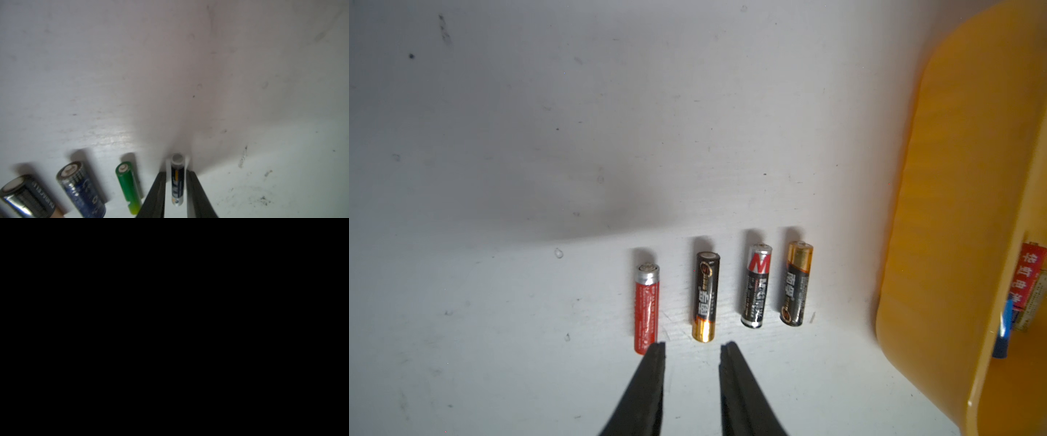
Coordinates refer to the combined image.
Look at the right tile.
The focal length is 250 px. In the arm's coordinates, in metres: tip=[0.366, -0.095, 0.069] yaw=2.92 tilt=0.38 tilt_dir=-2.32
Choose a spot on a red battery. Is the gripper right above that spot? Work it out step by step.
Red battery: at (646, 306)
Where the gripper would land: (677, 288)
Error right in the picture: about -0.018 m
Error up in the picture: about -0.003 m
Picture right, in the arm's axes = (cos(yaw), sin(yaw)) = (cos(2.92), sin(2.92)) = (-0.976, 0.220)
Picture up, in the arm's axes = (-sin(yaw), cos(yaw)) = (-0.220, -0.976)
Move = error right * picture right + error up * picture up = -0.018 * (-0.976, 0.220) + (-0.003) * (-0.220, -0.976) = (0.018, -0.001) m
Goal = tip + move = (0.366, -0.095) + (0.018, -0.001) = (0.384, -0.096) m
Length of the move = sqrt(0.018^2 + (-0.001)^2) = 0.018 m
Lined up (within 0.02 m)? 0.018 < 0.02, so yes
